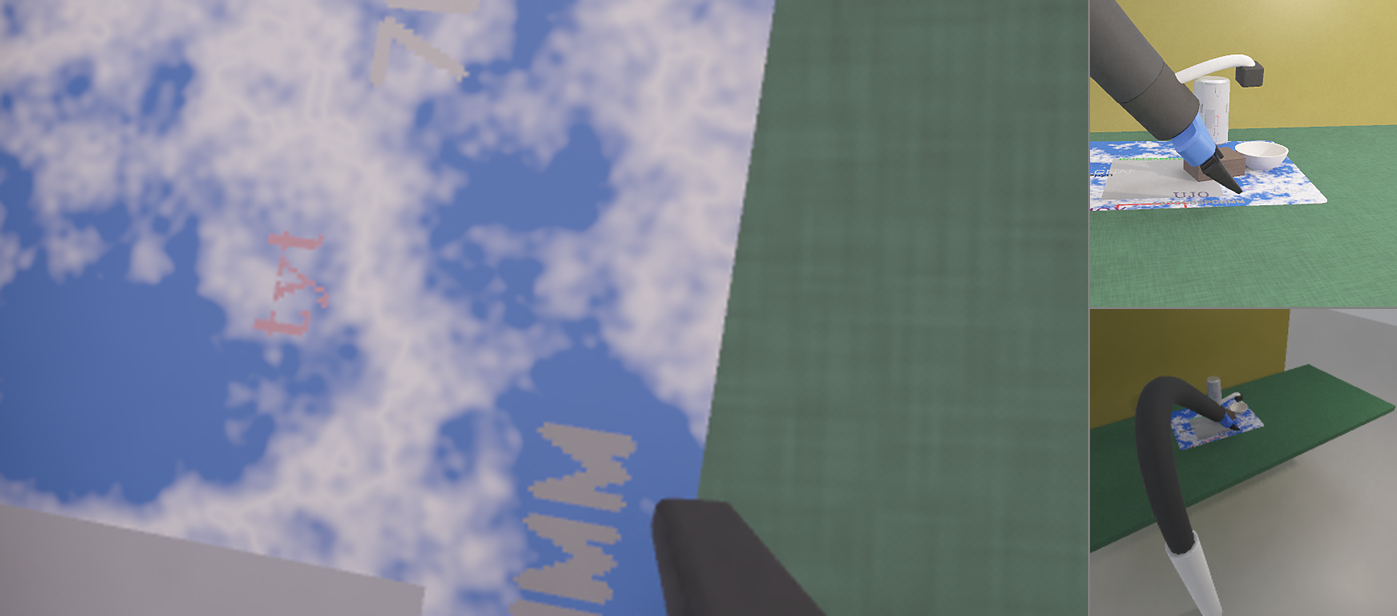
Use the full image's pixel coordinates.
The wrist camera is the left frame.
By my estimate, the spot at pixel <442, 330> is 15.5 cm from the camera.
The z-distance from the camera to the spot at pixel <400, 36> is 16.1 cm.
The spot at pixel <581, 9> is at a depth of 15.9 cm.
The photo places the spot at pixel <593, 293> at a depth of 15.4 cm.
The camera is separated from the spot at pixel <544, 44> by 15.9 cm.
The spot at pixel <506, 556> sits 15.1 cm from the camera.
